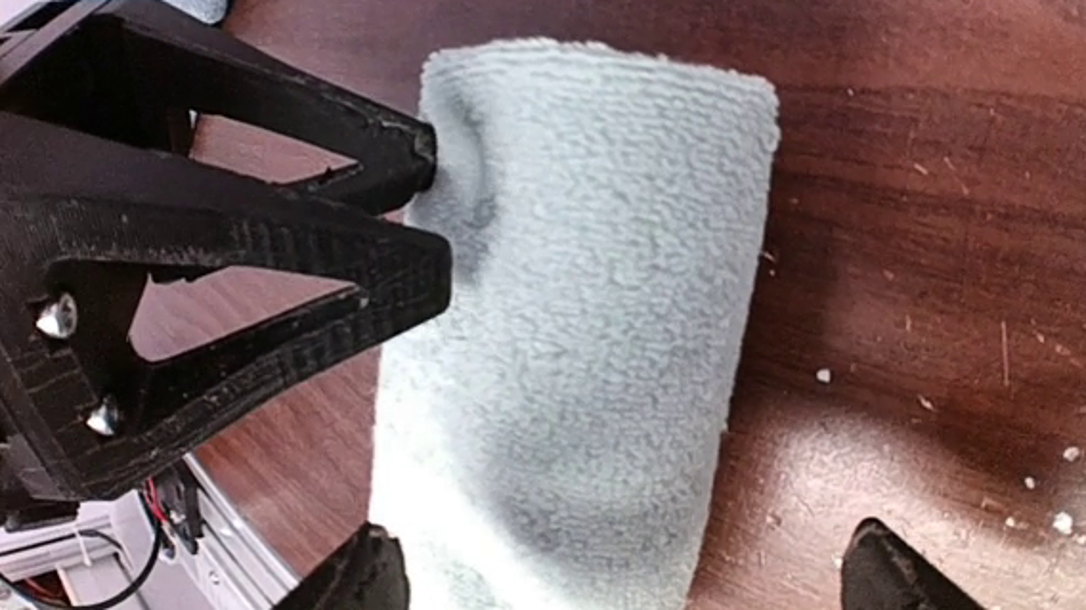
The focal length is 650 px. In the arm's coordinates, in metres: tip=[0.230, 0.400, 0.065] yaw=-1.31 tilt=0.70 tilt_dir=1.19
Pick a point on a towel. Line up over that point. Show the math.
Towel: at (551, 419)
Where the gripper would land: (690, 507)
Gap right in the picture ≈ -0.021 m
Gap up in the picture ≈ 0.018 m
Picture right, in the arm's axes = (cos(yaw), sin(yaw)) = (cos(-1.31), sin(-1.31)) = (0.258, -0.966)
Picture up, in the arm's axes = (-sin(yaw), cos(yaw)) = (0.966, 0.258)
Move = gap right · picture right + gap up · picture up = -0.021 · (0.258, -0.966) + 0.018 · (0.966, 0.258) = (0.012, 0.025) m
Goal = tip + move = (0.230, 0.400) + (0.012, 0.025) = (0.242, 0.425) m
Distance to move = √(0.012² + 0.025²) = 0.028 m
Lined up already (within 0.02 m)? 0.028 ≥ 0.02, so no
